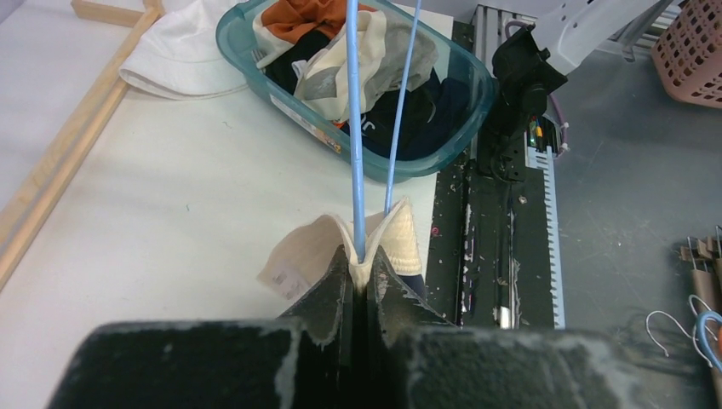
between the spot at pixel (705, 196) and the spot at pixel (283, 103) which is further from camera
the spot at pixel (705, 196)
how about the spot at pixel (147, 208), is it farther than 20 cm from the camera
yep
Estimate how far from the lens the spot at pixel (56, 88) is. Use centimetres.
52.1 cm
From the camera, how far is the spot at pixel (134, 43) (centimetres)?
51.9 cm
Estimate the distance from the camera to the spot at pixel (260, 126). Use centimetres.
53.0 cm
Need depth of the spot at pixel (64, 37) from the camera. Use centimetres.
56.7 cm
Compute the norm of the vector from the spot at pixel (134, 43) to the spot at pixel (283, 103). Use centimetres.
25.9 cm
